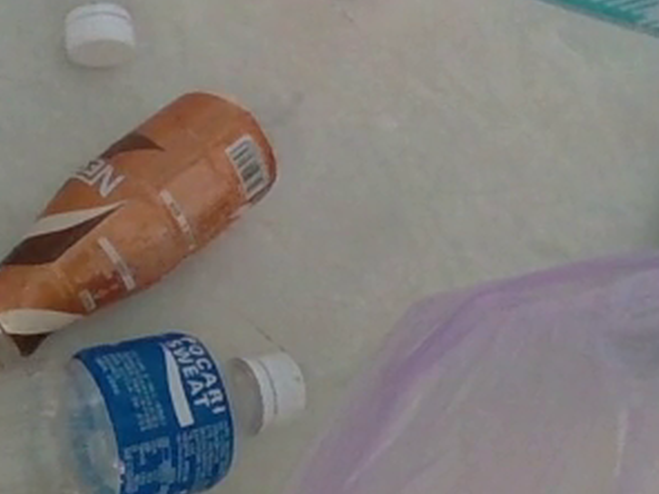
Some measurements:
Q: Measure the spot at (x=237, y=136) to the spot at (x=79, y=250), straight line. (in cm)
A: 8.2 centimeters
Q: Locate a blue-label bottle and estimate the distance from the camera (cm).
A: (x=152, y=423), 30.6 centimeters
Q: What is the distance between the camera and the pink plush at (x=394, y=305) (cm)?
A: Not found
